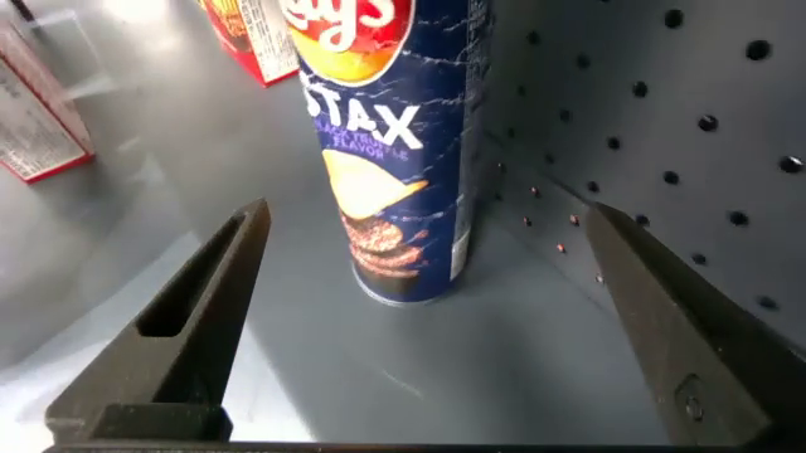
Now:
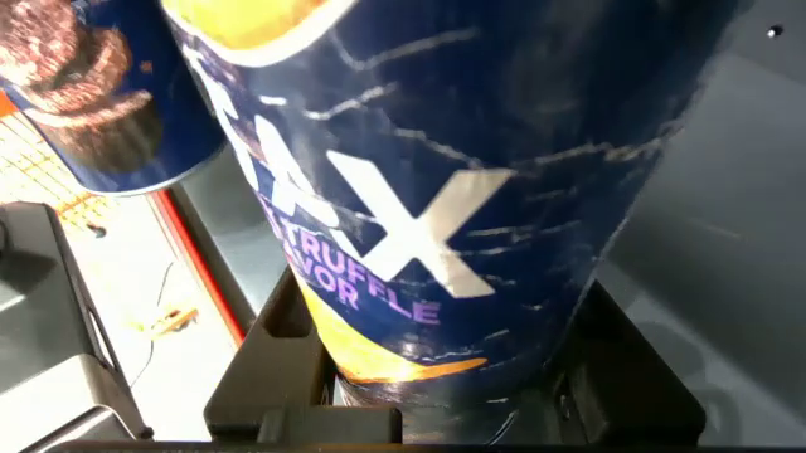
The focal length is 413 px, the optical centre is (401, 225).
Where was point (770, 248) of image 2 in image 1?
[447, 405]
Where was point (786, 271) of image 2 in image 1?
[452, 428]
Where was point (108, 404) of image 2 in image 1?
out of view
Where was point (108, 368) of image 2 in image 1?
out of view
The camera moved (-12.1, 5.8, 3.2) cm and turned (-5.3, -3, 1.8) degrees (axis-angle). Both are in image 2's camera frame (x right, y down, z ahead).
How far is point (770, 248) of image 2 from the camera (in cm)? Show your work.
Same point in image 1: (447, 405)
Lens distortion: small
Corrected for the turn = (447, 405) rotated by (5.3, 3, -1.8) degrees = (472, 361)
Shift in x = 472 - 770 = -298 px
Pixels from centre = 472 - 401 = 71 px
Depth = (focal length * move right - pixels from centre * move ahead) / shift = (413 * (-12.1) - 71 * 3.2) / (-298) = (-4997.3 - 227.2) / (-298) = -5224.5 / (-298) = 17.5 cm
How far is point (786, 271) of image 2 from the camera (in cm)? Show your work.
Same point in image 1: (452, 428)
Lens distortion: small
Corrected for the turn = (452, 428) rotated by (5.3, 3, -1.8) degrees = (477, 382)
Shift in x = 477 - 786 = -309 px
Pixels from centre = 477 - 401 = 76 px
Depth = (focal length * move right - pixels from centre * move ahead) / shift = (413 * (-12.1) - 76 * 3.2) / (-309) = (-4997.3 - 243.2) / (-309) = -5240.5 / (-309) = 17.0 cm
